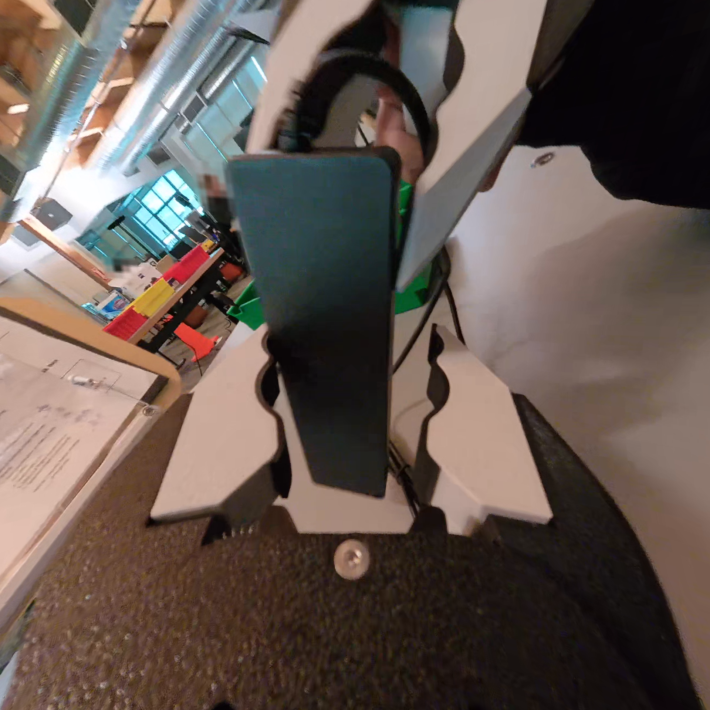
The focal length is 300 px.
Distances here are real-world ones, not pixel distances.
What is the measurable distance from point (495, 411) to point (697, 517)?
0.134 m

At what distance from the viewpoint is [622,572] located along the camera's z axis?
5.2cm

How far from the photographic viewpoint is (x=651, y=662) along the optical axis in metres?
0.043

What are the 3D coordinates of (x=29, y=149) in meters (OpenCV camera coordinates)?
(-3.933, -2.477, 3.599)

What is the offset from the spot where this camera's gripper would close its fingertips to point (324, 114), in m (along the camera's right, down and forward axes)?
(-0.009, -0.054, -0.068)

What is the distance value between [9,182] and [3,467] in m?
5.939

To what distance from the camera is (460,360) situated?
10.6cm

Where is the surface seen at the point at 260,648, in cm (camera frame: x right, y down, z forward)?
(-1.3, 4.0, 4.1)

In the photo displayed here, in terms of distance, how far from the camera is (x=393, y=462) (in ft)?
0.770

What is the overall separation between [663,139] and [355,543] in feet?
0.865

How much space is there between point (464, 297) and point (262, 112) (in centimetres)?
27.1

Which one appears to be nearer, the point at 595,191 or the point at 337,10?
the point at 337,10

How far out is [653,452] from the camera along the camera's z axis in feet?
0.506

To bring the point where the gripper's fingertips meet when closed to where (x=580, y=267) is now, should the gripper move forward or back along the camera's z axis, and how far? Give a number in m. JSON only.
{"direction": "forward", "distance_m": 0.108}

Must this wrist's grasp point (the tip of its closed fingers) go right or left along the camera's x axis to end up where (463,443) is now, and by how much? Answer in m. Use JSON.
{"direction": "right", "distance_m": 0.027}

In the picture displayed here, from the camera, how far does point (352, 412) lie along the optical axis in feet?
0.393

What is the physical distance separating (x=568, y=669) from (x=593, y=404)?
0.189 m

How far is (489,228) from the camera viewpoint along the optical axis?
38.6cm

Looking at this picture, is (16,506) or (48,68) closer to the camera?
(16,506)

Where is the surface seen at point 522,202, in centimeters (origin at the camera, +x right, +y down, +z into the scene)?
(21.6, -19.7, 38.5)

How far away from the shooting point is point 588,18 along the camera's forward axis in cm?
14.9

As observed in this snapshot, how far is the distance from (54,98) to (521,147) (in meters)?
4.933

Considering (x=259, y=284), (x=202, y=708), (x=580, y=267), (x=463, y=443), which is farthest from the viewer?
(x=580, y=267)

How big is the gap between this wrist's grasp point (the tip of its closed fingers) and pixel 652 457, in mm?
167

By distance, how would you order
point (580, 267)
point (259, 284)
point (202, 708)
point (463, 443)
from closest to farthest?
1. point (202, 708)
2. point (463, 443)
3. point (259, 284)
4. point (580, 267)

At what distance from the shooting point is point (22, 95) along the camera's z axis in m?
3.602

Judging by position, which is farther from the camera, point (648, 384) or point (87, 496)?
point (87, 496)
